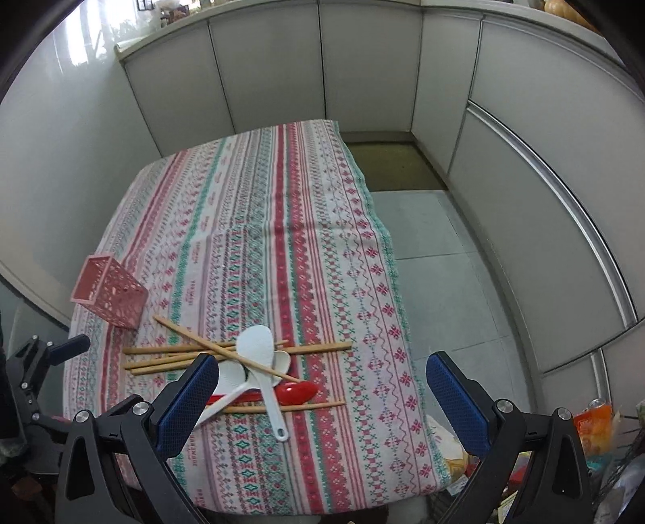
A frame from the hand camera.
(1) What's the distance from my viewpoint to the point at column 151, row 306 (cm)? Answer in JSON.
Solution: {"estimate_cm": 31.6}
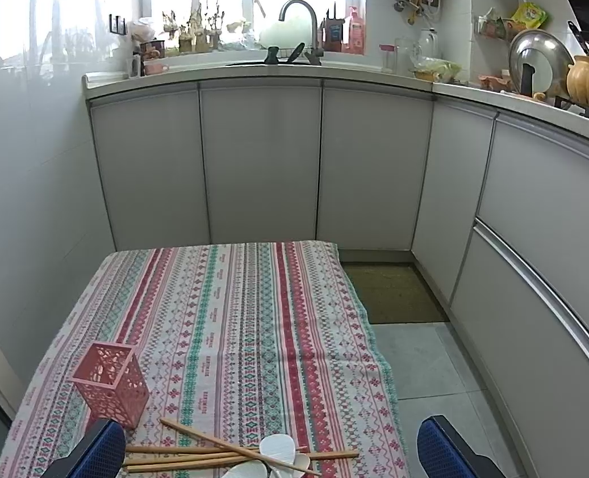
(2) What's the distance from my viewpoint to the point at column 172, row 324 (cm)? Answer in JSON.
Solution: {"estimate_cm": 61.9}
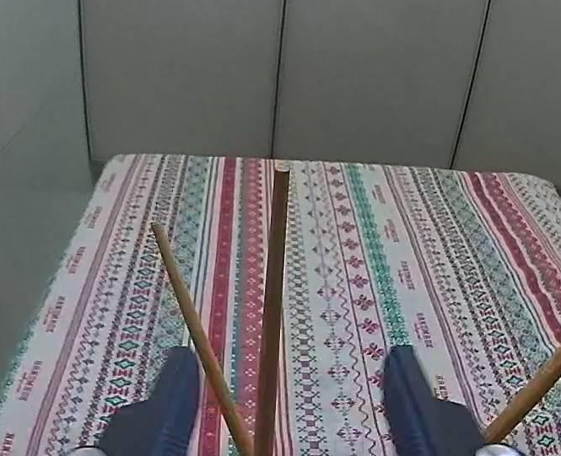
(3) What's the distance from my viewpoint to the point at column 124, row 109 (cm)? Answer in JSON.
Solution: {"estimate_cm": 103.7}
